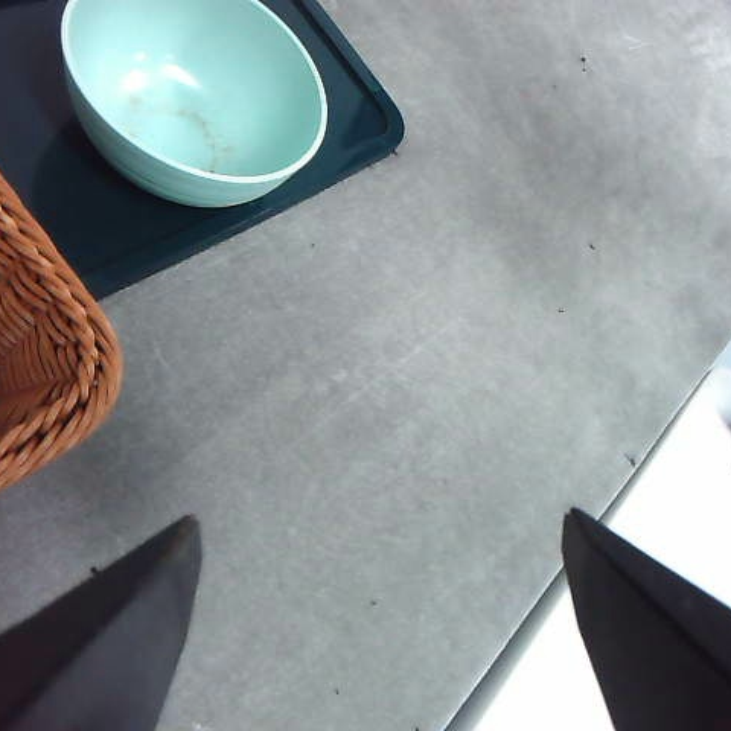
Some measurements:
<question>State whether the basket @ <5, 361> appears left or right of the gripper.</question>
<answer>To reach the basket @ <5, 361>, the hand has to go left.</answer>
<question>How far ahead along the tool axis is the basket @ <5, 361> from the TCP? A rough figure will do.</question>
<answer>Along where the gripper points, the separation between its tips and the basket @ <5, 361> is 137 mm.</answer>
